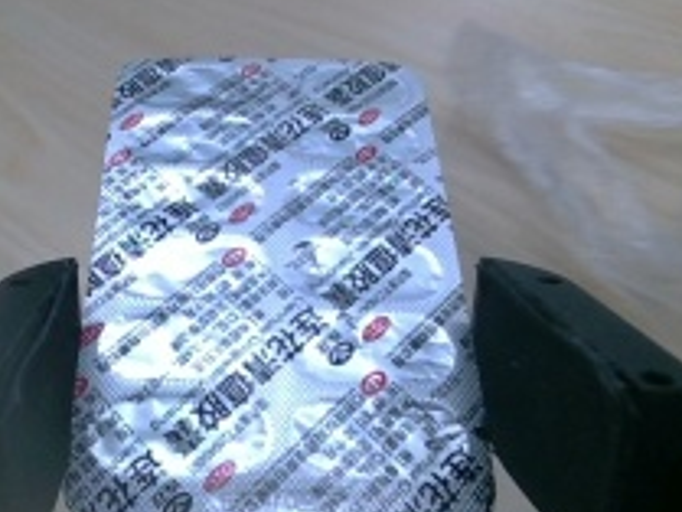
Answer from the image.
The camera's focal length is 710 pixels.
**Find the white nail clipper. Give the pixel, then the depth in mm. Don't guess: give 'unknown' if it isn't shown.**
unknown

**depth check: point (x=598, y=37) vs the silver foil pill blister pack @ (x=275, y=295), which is farther
Don't guess: give 'unknown' if it isn't shown.**
point (x=598, y=37)

**I want to know how far point (x=252, y=167) is from the camera. Report lengths in mm.**
114

